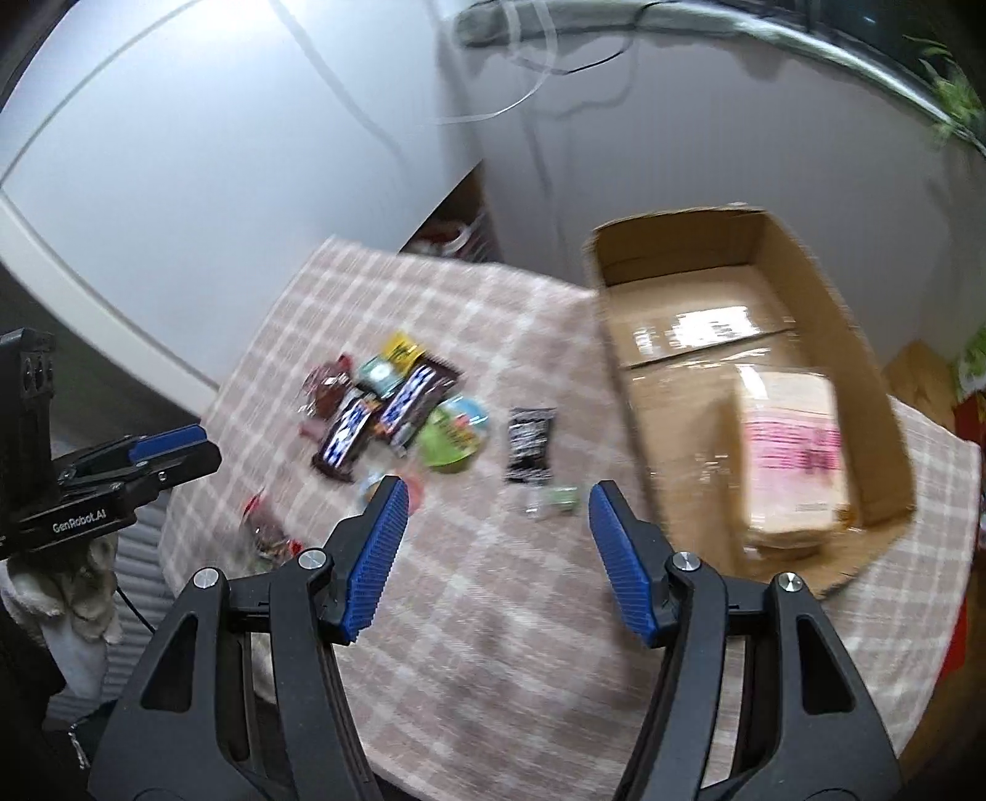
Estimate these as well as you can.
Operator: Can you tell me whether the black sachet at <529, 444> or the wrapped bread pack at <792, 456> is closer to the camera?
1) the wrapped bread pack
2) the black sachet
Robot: 1
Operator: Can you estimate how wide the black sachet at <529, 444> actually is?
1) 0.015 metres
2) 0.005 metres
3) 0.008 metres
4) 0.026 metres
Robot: 4
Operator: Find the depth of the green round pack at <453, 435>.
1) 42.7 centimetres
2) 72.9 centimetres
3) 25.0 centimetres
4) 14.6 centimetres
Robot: 3
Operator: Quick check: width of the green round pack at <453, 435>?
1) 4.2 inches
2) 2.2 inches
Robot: 2
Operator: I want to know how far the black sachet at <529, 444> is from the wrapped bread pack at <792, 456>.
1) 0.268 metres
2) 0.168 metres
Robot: 2
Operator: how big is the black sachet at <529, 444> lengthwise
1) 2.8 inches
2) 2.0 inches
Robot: 2
